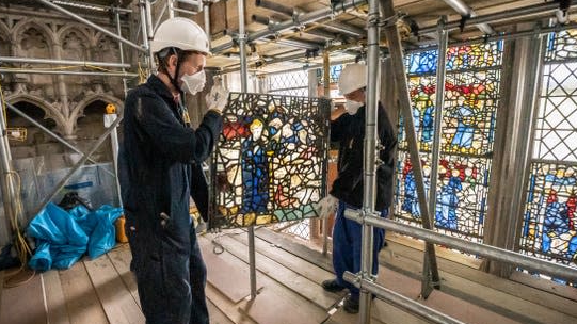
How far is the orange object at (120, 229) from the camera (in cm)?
380.1
